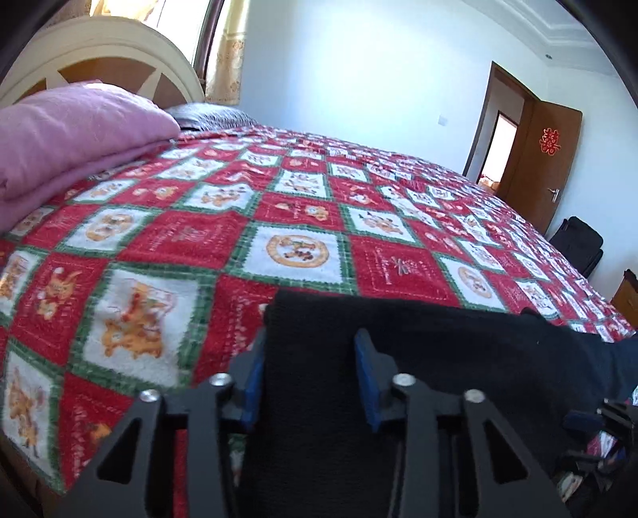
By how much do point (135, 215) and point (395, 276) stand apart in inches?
10.13

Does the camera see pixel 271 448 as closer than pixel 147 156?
Yes

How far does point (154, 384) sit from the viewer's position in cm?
9.7

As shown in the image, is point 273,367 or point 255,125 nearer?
point 273,367

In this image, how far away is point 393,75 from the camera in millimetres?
1619

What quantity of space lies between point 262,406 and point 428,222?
374 mm

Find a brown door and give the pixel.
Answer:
(546, 159)

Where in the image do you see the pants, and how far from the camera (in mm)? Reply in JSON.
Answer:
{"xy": [418, 358], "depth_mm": 121}

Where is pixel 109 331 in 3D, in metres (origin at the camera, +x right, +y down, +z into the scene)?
(-0.122, 0.036, 0.107)

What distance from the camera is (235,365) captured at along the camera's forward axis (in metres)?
0.084

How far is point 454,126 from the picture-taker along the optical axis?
1.847m

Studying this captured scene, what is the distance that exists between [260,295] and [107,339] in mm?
106

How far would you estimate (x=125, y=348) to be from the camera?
104 mm

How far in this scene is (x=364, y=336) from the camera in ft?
0.362

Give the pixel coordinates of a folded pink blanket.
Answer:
[71, 139]

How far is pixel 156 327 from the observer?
11.7 cm

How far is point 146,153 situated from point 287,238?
1.568 feet

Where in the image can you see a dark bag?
(578, 243)

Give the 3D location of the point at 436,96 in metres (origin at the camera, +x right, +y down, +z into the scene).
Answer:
(1.222, -1.717, 1.686)

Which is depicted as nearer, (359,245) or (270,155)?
(359,245)

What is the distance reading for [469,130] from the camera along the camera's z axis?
6.062 ft
